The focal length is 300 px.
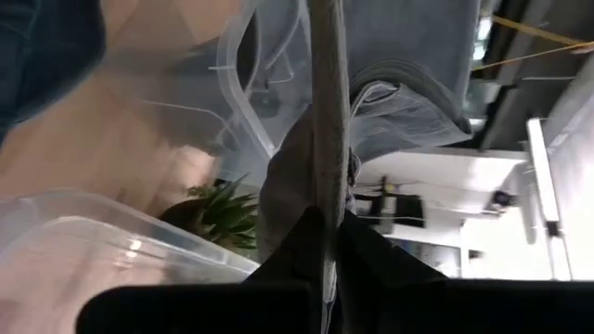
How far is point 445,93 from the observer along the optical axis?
0.573 ft

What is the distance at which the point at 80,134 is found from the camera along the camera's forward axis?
258 millimetres

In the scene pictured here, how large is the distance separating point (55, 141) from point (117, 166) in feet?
0.21

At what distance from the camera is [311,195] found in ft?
0.35

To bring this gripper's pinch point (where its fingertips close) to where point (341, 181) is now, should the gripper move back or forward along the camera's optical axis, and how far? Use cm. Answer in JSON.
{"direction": "back", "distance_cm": 1.9}

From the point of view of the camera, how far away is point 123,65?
29.2 cm

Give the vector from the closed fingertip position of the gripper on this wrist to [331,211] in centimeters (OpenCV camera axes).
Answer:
(-0.1, -0.5, -1.5)

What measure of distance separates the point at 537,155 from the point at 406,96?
3471 millimetres

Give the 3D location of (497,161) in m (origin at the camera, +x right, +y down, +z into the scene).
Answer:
(3.391, -0.092, 5.173)

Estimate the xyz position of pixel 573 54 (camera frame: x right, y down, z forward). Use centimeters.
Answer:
(332.4, -138.9, 365.5)

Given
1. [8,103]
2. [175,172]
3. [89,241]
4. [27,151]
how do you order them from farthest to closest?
[175,172] → [89,241] → [27,151] → [8,103]

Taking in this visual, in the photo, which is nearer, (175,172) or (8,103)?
(8,103)

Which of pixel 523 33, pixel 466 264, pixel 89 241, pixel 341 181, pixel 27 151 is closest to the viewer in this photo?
pixel 341 181

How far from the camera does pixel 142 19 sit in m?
0.31

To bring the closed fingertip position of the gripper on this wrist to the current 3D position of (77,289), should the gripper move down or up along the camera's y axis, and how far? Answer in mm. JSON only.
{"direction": "down", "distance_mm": 92}

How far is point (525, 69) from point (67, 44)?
5.08 metres

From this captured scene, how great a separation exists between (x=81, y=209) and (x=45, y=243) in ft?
0.59

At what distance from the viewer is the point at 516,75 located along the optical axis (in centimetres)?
410.9

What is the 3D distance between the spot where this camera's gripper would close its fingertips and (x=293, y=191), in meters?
0.02

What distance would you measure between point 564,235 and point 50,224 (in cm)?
337.0

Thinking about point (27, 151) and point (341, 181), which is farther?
point (27, 151)

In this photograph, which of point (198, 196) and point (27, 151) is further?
point (198, 196)

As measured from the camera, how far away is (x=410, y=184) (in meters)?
5.67

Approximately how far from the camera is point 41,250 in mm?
237

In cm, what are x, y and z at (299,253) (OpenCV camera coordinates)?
(-0.1, 2.0, 6.9)

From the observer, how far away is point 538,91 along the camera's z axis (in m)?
4.23

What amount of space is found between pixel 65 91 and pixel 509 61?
4916 mm
